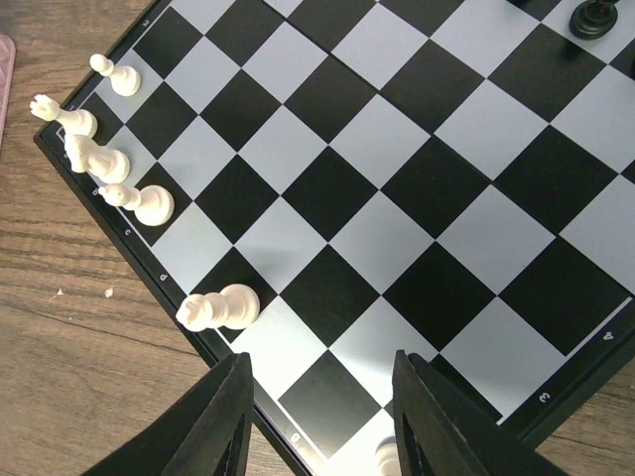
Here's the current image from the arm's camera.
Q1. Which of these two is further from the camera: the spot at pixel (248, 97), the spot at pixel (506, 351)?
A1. The spot at pixel (248, 97).

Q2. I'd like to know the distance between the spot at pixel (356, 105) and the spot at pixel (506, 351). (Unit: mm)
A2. ~119 millimeters.

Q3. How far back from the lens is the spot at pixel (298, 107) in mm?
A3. ~181 millimeters.

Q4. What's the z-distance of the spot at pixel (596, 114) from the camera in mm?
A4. ~150 millimeters.

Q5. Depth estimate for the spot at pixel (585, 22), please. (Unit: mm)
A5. ~150 millimeters.

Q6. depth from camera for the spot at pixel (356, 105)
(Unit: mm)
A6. ~174 millimeters.

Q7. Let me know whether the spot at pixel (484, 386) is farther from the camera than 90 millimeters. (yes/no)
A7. Yes.

